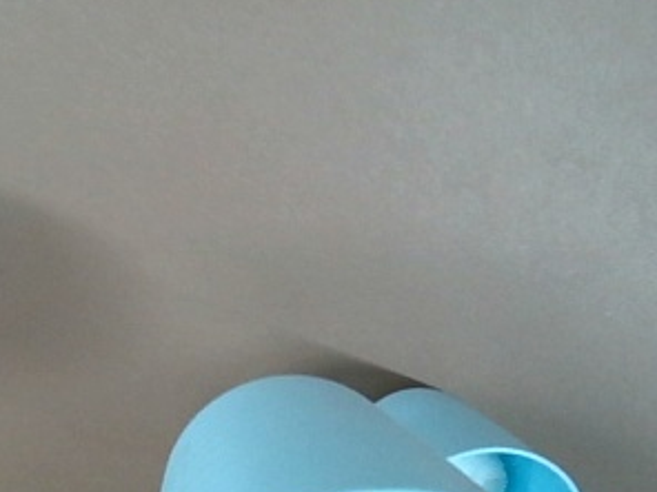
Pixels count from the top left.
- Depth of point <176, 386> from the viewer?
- About 350 mm from the camera.
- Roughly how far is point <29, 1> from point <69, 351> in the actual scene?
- Best guess: 136 mm.
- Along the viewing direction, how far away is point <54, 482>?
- Close to 348 mm.
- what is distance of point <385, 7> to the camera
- Somewhere near 336 mm.
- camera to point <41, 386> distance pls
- I'd estimate 338 mm.
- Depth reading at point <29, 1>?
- Roughly 308 mm.
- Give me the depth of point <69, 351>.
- 338 mm, roughly.
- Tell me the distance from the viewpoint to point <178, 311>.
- The depth is 344 mm.
